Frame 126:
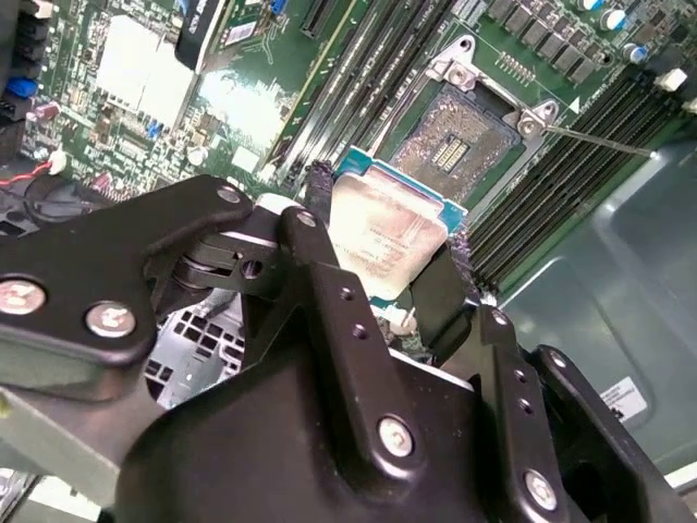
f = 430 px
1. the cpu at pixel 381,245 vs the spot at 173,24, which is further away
the spot at 173,24
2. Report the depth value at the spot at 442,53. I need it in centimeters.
21.1 cm
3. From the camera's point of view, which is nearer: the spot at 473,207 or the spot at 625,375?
the spot at 625,375
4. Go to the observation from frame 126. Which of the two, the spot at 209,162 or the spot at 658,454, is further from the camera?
the spot at 209,162
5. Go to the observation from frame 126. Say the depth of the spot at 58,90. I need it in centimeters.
23.8 cm
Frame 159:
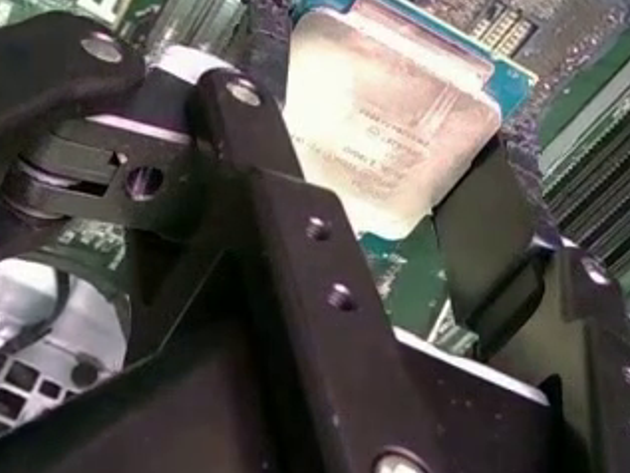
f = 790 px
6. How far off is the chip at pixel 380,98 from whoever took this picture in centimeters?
14.2 cm
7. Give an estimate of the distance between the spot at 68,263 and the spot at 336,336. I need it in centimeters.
20.0 cm
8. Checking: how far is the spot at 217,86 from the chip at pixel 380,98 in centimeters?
4.3 cm
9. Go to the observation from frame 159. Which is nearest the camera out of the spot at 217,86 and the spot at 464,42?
the spot at 217,86
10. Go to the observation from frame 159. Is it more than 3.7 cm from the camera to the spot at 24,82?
yes
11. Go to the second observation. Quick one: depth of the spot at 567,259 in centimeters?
12.1 cm
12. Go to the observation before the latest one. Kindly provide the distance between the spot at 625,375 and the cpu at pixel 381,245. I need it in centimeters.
12.7 cm
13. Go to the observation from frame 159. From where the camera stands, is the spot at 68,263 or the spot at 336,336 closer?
the spot at 336,336
